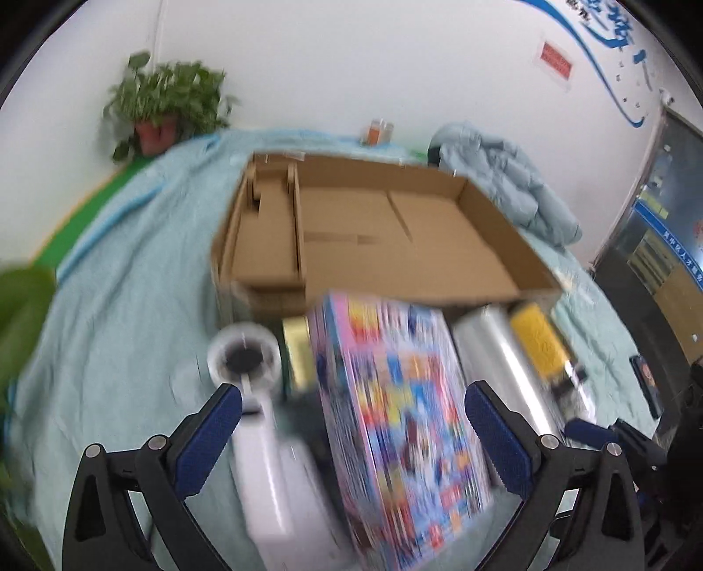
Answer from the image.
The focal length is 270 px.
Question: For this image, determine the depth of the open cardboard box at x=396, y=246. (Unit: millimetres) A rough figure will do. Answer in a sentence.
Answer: Relative to the camera, the open cardboard box at x=396, y=246 sits at a depth of 413 mm.

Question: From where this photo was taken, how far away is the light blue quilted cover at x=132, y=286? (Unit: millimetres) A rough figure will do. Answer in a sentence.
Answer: The light blue quilted cover at x=132, y=286 has a depth from the camera of 275 mm.

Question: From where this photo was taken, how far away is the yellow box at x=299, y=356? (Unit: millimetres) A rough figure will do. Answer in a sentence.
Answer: The distance between the lens and the yellow box at x=299, y=356 is 213 mm.

